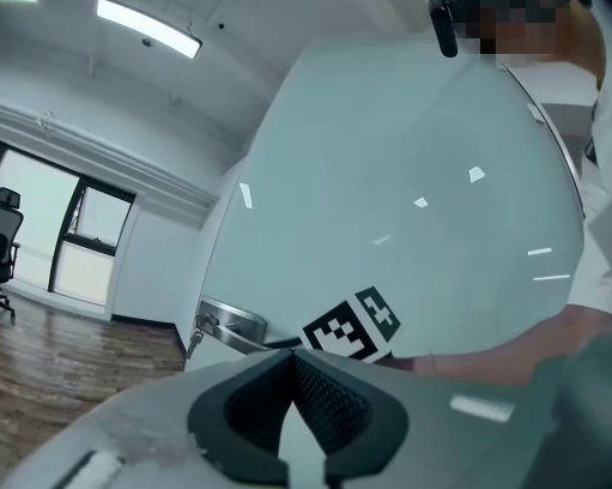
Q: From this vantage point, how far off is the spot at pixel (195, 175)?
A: 217.6 cm
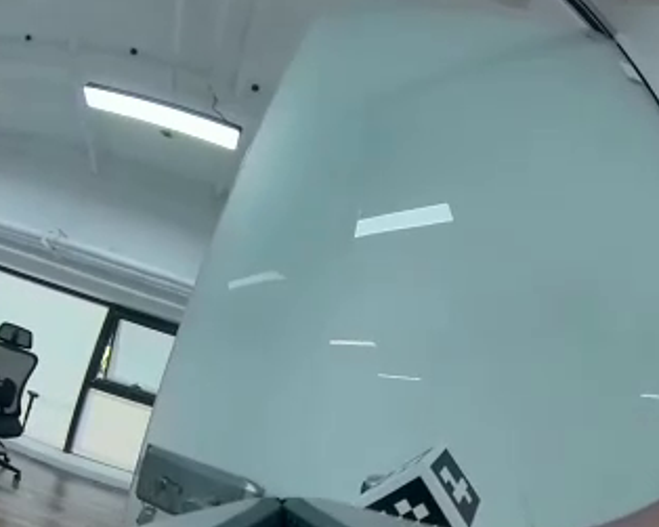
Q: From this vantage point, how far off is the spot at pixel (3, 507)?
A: 87.0 cm
